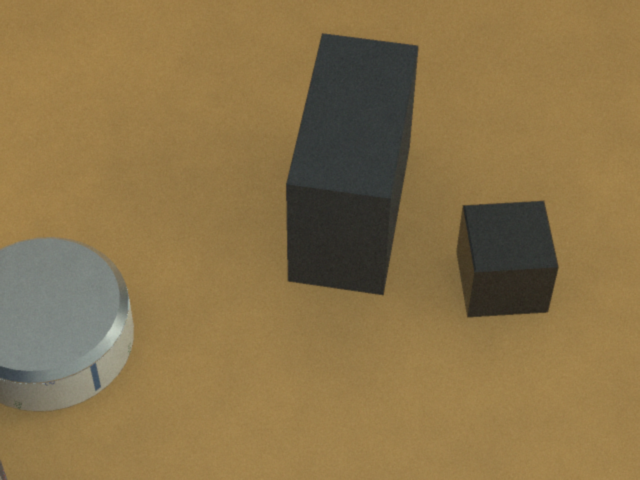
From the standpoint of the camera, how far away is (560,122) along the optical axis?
829 millimetres

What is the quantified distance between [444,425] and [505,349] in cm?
5.4

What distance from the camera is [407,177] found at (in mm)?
804

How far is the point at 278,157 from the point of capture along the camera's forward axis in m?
0.812

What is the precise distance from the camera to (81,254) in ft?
2.389

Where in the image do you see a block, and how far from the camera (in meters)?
(506, 258), 0.721 meters

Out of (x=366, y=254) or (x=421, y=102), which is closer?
(x=366, y=254)

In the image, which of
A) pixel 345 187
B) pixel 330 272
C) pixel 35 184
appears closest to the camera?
pixel 345 187

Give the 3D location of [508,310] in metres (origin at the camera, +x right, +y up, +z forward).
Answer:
(0.095, -0.036, 0.746)

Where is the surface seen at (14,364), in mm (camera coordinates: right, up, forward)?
(-143, -58, 690)

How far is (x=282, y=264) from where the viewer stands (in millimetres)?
769

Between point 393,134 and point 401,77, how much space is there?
0.038 m

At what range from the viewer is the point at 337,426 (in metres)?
0.711

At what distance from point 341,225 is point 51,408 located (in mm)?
165

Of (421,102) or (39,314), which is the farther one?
(421,102)

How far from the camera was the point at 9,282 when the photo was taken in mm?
718

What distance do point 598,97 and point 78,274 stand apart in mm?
316

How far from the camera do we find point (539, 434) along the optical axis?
710mm
